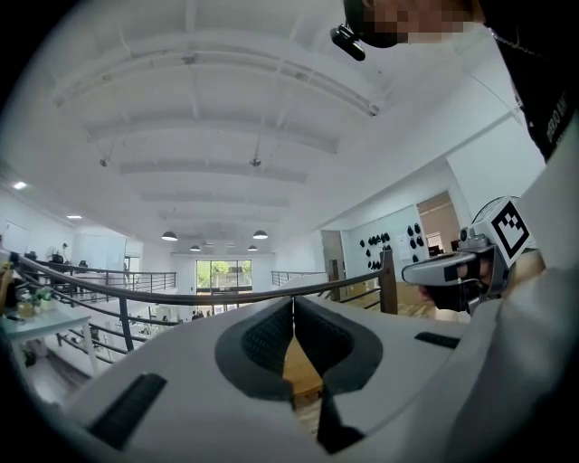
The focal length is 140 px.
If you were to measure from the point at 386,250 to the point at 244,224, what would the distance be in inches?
231.02

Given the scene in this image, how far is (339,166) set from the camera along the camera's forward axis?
8.943 ft

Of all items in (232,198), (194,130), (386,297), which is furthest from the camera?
(232,198)

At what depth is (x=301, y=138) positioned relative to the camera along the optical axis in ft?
7.965

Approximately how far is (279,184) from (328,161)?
171.3 cm

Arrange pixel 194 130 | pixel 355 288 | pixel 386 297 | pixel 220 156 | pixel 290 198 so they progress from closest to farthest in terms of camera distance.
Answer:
pixel 386 297
pixel 194 130
pixel 220 156
pixel 355 288
pixel 290 198

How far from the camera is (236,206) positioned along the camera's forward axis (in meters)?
4.994

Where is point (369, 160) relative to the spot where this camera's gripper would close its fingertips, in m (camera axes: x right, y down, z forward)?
(1.374, -1.285, 1.932)

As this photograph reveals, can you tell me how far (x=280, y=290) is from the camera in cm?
112.5

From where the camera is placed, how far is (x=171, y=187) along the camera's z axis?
3376mm

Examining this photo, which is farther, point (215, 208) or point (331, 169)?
point (215, 208)

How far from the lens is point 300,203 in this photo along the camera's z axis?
4.479 m

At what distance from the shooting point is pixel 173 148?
2.192 m

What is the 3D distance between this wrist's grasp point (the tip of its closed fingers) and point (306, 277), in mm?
2827

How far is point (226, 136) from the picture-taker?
2.278 meters

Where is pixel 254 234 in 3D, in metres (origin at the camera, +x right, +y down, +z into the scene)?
(-1.206, 0.136, 4.488)

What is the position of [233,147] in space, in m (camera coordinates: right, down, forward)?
(-1.253, -1.834, 2.619)

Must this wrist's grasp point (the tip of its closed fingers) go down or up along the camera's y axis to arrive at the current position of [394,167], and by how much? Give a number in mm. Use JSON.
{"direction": "up", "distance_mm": 1005}

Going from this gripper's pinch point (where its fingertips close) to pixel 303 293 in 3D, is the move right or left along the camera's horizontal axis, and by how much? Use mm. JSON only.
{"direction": "right", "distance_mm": 109}

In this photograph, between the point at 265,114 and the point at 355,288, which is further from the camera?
the point at 355,288

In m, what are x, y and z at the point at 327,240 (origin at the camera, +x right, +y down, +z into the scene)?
(1.256, 0.319, 4.486)

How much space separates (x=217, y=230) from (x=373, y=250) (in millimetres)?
6705

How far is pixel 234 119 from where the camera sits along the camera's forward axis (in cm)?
194.0

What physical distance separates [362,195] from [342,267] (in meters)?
2.877

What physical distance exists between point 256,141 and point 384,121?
8.022ft

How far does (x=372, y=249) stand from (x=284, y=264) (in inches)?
143.98

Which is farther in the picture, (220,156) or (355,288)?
(355,288)
